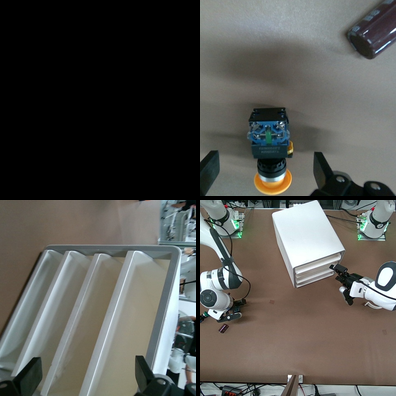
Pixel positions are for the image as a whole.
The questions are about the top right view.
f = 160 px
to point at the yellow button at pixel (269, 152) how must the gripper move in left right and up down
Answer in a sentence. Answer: Pointing the fingers straight at the yellow button at pixel (269, 152) calls for a shift of 0.2 cm right and 1.2 cm up.
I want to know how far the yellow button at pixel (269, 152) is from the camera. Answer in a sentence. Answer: The yellow button at pixel (269, 152) appears at a camera distance of 14.4 cm.
